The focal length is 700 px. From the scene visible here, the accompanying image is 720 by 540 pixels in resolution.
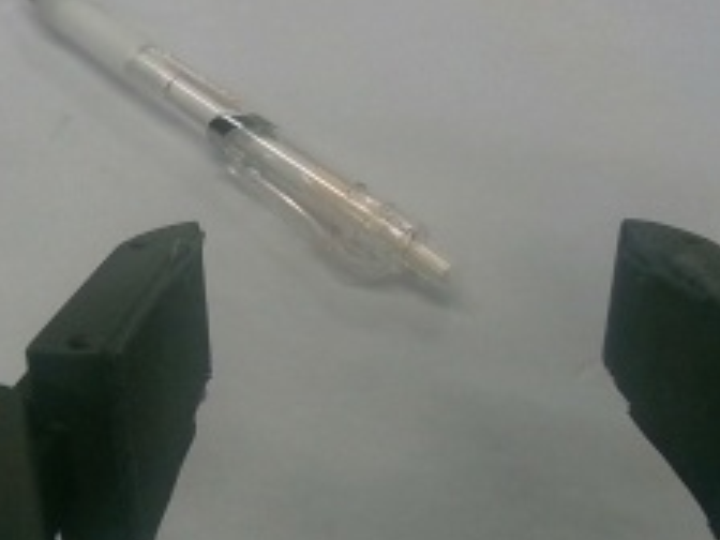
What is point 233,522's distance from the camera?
0.403 ft

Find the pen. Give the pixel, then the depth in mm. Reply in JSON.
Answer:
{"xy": [361, 223], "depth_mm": 154}

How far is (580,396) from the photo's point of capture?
0.438 ft

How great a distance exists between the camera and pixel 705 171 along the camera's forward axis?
0.16m

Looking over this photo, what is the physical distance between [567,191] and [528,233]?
0.01 meters

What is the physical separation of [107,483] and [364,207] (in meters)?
0.10

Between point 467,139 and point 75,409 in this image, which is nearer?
point 75,409

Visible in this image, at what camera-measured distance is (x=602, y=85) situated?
17.5 centimetres

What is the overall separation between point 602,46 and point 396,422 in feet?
0.38

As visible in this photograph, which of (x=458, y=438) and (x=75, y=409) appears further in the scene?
(x=458, y=438)

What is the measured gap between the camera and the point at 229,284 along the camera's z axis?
14.8 centimetres

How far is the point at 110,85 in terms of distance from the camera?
17.9cm

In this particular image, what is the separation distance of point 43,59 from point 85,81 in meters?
0.01

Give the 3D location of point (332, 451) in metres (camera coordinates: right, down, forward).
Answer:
(-0.005, 0.034, 0.129)

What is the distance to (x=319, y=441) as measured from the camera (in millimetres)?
130

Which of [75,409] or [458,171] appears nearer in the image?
[75,409]

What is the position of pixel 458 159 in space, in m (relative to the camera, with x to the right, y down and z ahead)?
(0.023, -0.026, 0.164)

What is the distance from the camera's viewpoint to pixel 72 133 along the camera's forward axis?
0.560ft
